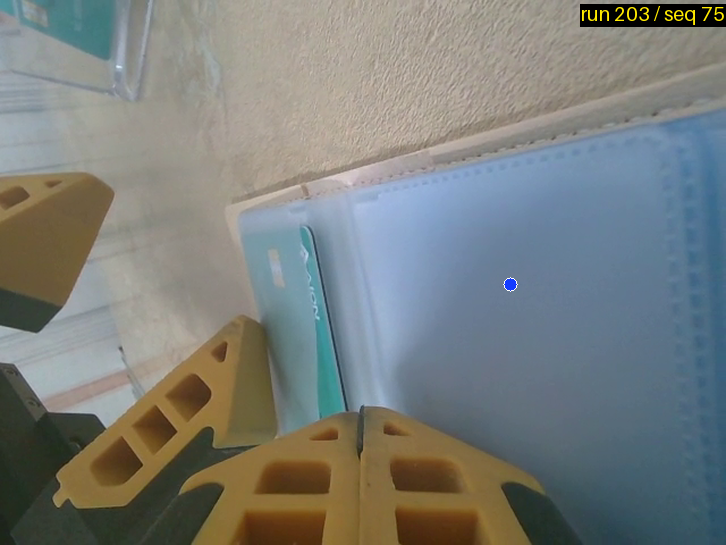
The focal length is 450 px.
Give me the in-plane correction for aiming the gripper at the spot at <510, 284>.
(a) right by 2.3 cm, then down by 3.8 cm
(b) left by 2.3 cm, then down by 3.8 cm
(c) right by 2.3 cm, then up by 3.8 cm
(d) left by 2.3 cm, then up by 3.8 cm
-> c
